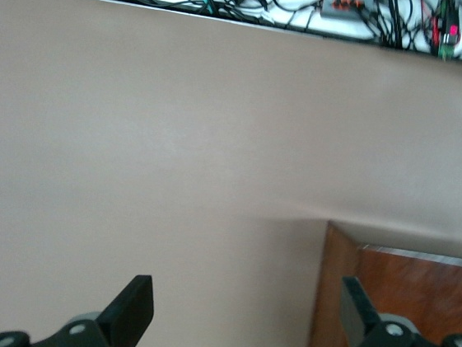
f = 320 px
Measured along the approach axis, the fingertips are short of the box at 428,310 by 24.5 cm.
For the TCP to aim directly at the box at 428,310, the required in-plane correction is 22.6 cm right and 14.3 cm down.
